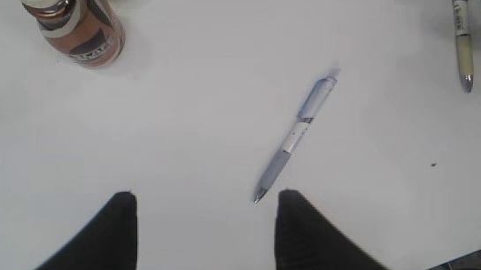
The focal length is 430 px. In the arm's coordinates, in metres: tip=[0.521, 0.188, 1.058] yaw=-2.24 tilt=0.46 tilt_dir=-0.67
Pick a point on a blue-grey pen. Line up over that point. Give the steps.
Blue-grey pen: pixel (324, 86)
Going straight down, the gripper lands at: (202, 169)
Offset right in the image: about 0.115 m
Offset up in the image: about 0.079 m
Image right, in the arm's axes = (cos(yaw), sin(yaw)) = (cos(-2.24), sin(-2.24)) = (-0.620, -0.784)
Image up, in the arm's axes = (-sin(yaw), cos(yaw)) = (0.784, -0.620)
Move = offset right * image right + offset up * image up = 0.115 * (-0.620, -0.784) + 0.079 * (0.784, -0.620) = (-0.009, -0.139) m
Target = tip + move = (0.521, 0.188) + (-0.009, -0.139) = (0.512, 0.049) m
Distance to move = sqrt((-0.009)^2 + (-0.139)^2) = 0.139 m
Lined up before moving (within 0.02 m)? 0.139 >= 0.02, so no
